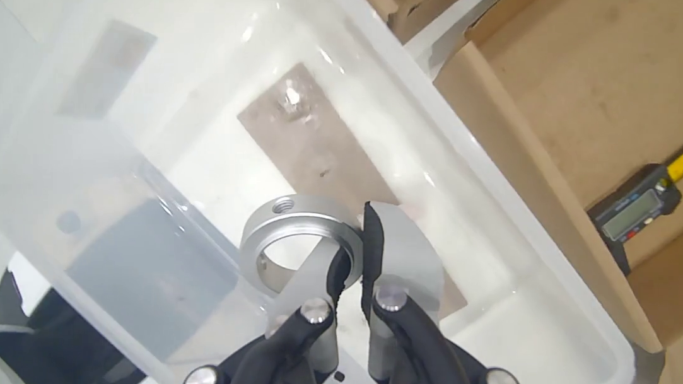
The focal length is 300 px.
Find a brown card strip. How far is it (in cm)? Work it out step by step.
Location: (292, 120)
Edge pixels: (286, 180), (350, 132)
Size in the image = √((350 - 286)² + (180 - 132)²) = 80 px
Real size ≈ 5.6 cm
Distance from the camera = focal length · real size / size in the image = 300 · 5.6 / 80 = 21.0 cm
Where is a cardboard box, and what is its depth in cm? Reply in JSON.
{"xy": [631, 37], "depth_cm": 18.0}
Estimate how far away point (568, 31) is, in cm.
18.2
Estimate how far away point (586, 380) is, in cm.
14.9
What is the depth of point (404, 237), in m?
0.107
